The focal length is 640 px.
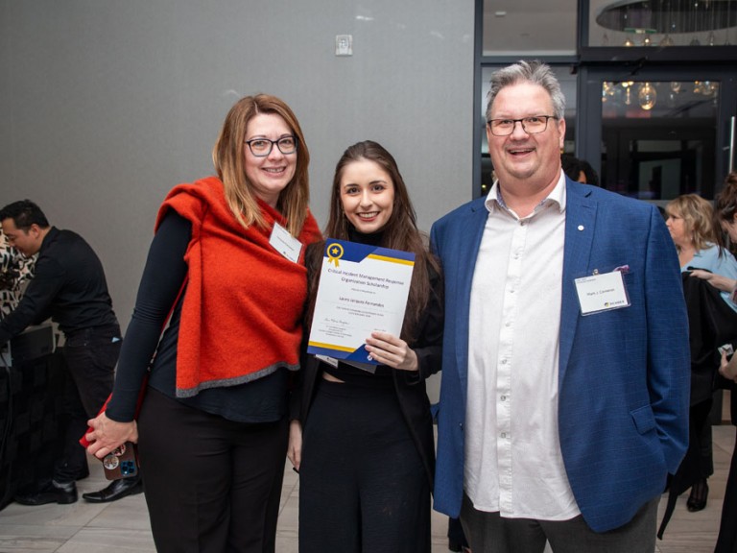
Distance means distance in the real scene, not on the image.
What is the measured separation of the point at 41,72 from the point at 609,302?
4.97 m

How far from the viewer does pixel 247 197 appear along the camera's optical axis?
181cm

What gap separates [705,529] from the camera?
3346mm

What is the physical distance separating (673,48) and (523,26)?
115 centimetres

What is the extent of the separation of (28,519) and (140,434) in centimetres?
228

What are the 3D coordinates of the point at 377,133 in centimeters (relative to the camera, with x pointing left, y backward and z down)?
(-7, -489, -109)

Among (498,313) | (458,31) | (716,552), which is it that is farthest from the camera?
(458,31)

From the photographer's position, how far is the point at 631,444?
1.52 metres

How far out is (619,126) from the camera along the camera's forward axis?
5.05 meters

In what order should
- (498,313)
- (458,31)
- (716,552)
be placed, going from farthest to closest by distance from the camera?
(458,31)
(716,552)
(498,313)

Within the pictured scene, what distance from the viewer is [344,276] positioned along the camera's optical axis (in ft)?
5.74

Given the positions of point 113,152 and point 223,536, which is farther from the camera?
point 113,152

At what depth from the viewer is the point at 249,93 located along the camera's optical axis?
4.93 meters

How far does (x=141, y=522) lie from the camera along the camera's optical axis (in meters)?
3.47

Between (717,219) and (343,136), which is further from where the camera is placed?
(343,136)

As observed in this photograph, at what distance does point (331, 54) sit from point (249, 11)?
0.71 meters

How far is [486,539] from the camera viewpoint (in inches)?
68.9

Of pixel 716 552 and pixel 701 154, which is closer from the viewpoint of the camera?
pixel 716 552

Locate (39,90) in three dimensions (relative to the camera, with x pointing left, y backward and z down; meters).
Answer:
(2.57, -5.02, -1.45)

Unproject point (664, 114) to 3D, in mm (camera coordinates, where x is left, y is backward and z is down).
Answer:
(-2316, -5012, -1265)

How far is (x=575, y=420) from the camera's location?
4.99 feet

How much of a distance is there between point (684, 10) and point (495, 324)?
4550 millimetres

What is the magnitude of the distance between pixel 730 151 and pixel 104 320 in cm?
473
